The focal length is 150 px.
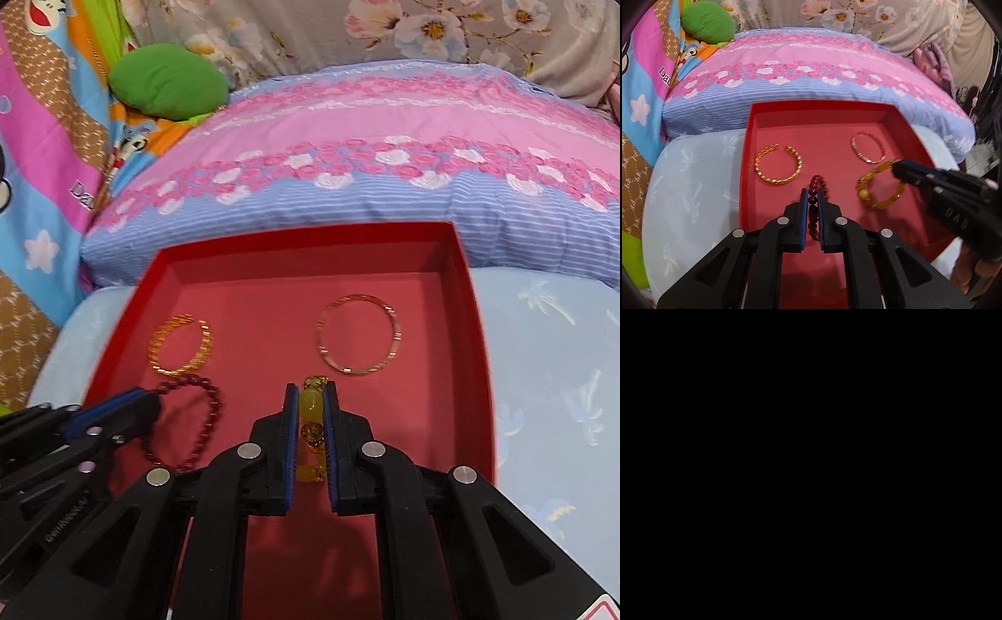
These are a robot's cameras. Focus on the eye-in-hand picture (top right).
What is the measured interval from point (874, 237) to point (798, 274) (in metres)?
0.099

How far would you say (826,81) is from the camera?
0.268m

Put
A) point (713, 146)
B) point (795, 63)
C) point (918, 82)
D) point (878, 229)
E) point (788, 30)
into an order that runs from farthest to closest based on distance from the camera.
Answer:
1. point (788, 30)
2. point (918, 82)
3. point (795, 63)
4. point (713, 146)
5. point (878, 229)

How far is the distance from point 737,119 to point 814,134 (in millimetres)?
145

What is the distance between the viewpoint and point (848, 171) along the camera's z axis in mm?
192

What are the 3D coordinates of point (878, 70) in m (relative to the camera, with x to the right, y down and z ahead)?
(0.218, -0.278, 0.388)

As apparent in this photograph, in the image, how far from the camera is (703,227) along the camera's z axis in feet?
0.400

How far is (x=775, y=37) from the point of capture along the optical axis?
1.699ft

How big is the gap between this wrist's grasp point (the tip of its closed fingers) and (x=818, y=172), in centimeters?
5.7

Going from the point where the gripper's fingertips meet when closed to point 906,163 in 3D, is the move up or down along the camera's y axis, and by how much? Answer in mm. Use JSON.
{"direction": "up", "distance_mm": 25}

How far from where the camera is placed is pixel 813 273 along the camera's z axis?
0.371 ft

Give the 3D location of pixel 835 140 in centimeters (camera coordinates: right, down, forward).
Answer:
(3.5, -2.1, 22.0)

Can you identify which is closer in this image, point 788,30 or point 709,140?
point 709,140

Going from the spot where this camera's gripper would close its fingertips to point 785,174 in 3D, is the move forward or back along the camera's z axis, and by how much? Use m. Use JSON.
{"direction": "forward", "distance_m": 0.047}

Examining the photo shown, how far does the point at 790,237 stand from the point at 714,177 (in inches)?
5.99

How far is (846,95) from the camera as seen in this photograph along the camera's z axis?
0.255 meters

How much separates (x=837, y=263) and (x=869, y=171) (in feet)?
0.417

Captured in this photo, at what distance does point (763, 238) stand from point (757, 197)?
3.95 inches

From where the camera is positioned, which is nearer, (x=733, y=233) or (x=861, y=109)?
(x=733, y=233)

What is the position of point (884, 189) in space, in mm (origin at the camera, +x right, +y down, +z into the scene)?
(99, 48, 180)

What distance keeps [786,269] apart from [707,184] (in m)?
0.143

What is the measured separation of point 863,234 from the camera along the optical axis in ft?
0.215

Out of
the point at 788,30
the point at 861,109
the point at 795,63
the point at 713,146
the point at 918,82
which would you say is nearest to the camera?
the point at 713,146

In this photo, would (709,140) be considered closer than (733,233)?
No

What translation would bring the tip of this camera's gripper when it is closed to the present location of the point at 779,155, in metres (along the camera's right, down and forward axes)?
(-0.043, -0.033, 0.062)

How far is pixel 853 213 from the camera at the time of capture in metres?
0.158

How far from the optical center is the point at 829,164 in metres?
0.194
